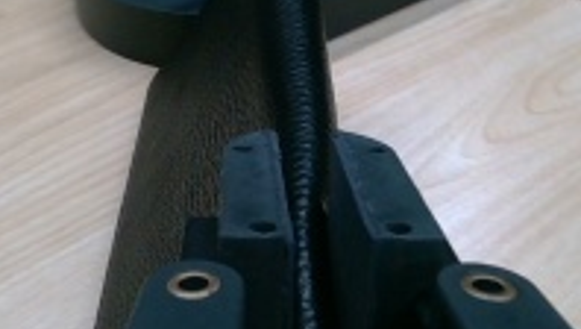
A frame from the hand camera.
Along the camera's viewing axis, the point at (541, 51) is 0.316 meters out.
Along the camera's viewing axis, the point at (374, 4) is 0.320 meters out.
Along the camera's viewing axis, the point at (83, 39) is 0.310 meters out.
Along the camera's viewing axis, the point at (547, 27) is 0.332 meters out.
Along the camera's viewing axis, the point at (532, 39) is 0.323 meters out.
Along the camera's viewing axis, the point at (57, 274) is 0.207 meters out.
